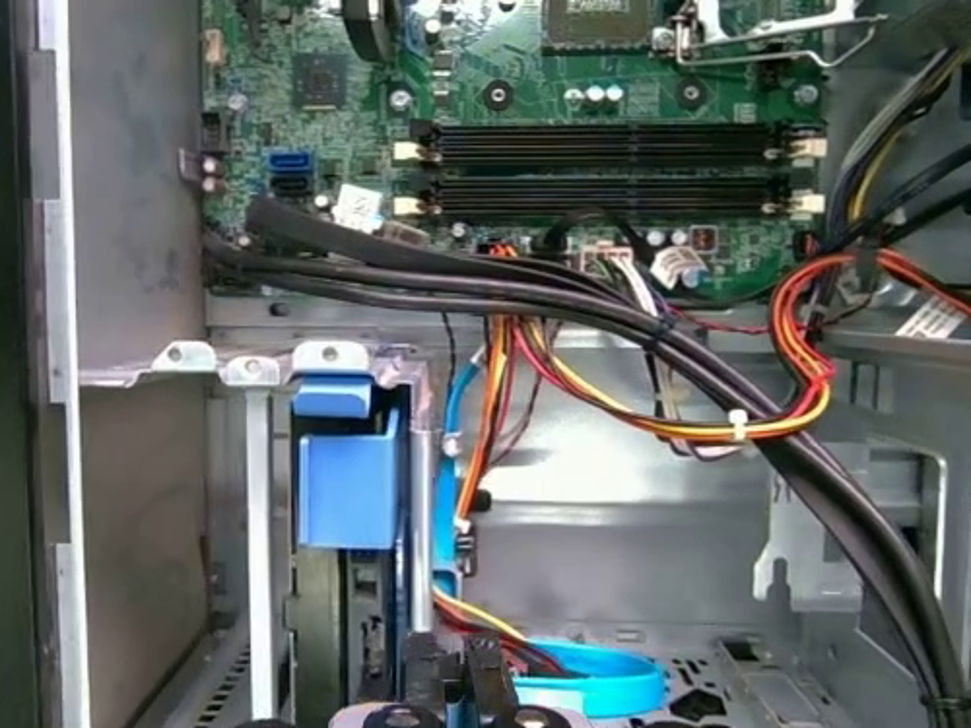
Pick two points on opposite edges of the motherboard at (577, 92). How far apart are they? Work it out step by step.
True size ≈ 24.5 cm
Opposite edges: (202, 92), (822, 92)
Size in pixels = 822 − 202 = 620 px
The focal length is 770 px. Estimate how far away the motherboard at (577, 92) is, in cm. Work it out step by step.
Distance from the camera = focal length × true size / size in pixels = 770 × 24.5 / 620 = 30.4 cm
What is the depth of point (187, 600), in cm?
30.3
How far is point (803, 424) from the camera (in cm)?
22.4
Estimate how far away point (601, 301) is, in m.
0.248
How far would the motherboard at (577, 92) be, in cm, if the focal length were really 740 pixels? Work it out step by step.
Distance from the camera = focal length × true size / size in pixels = 740 × 24.5 / 620 = 29.2 cm
